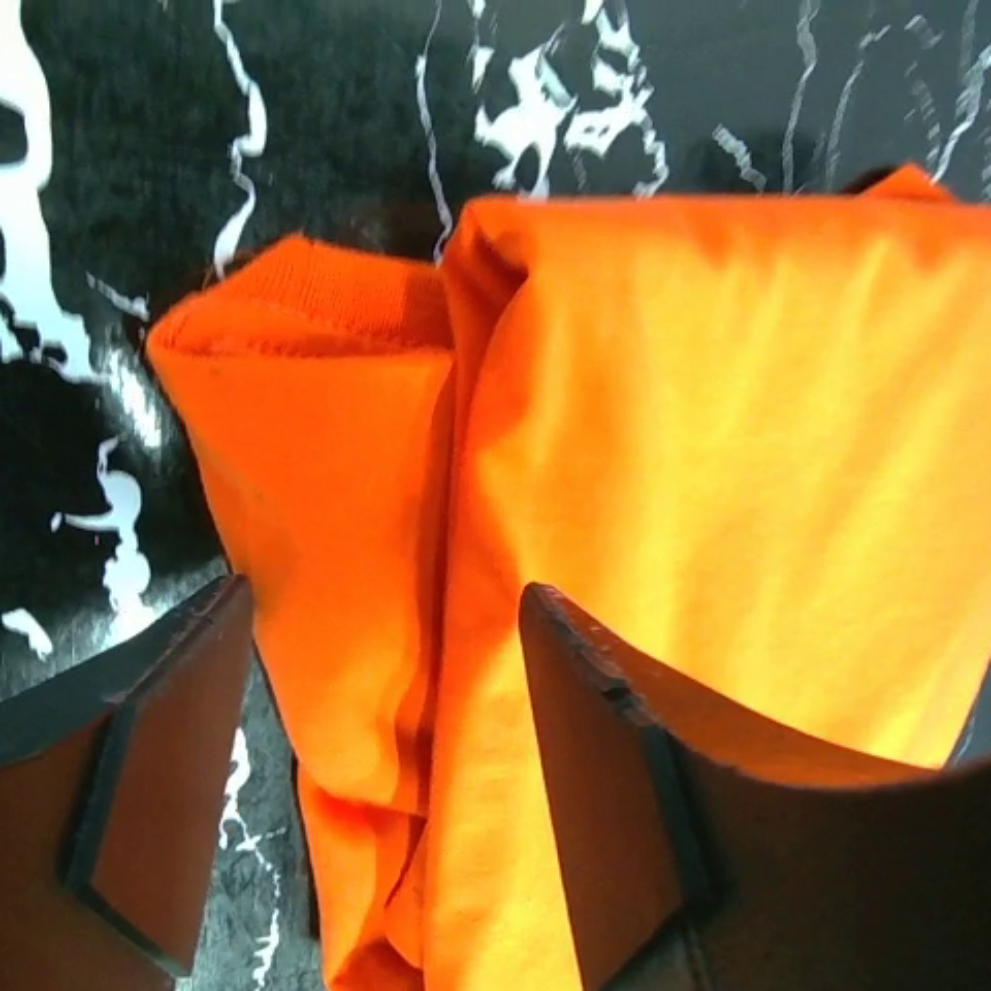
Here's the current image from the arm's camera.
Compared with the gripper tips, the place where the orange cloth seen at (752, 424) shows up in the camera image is higher.
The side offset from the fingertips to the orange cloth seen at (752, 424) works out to 7.8 centimeters to the right.
